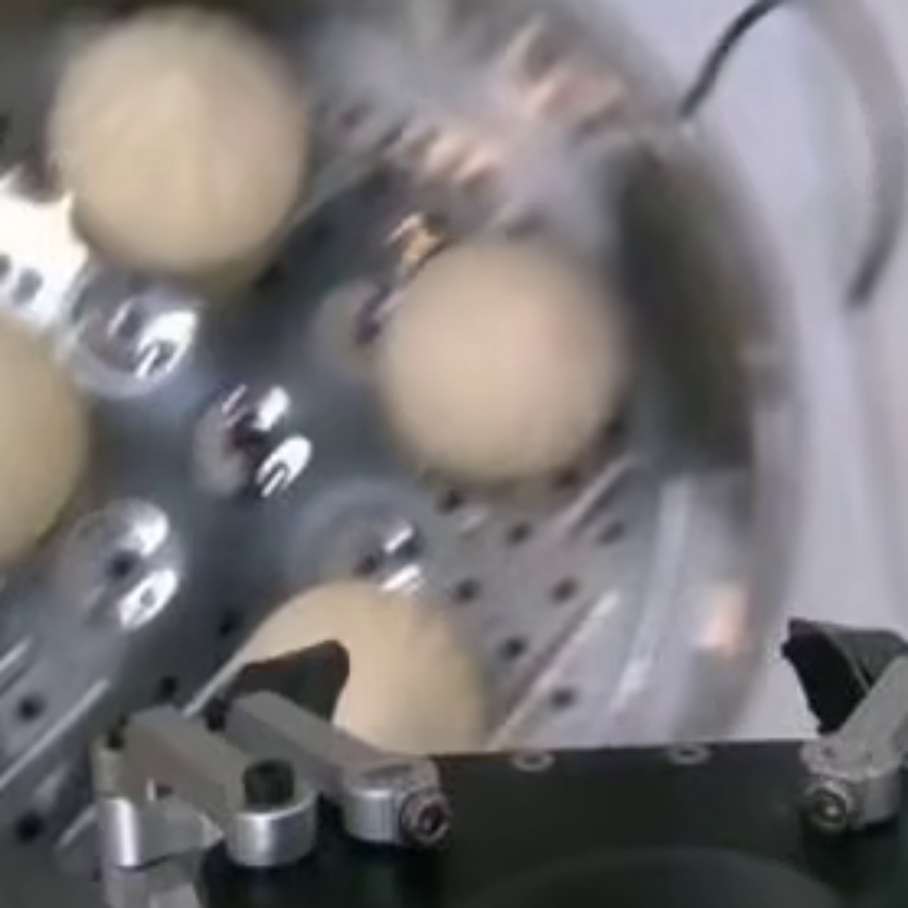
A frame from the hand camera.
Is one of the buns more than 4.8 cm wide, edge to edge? yes
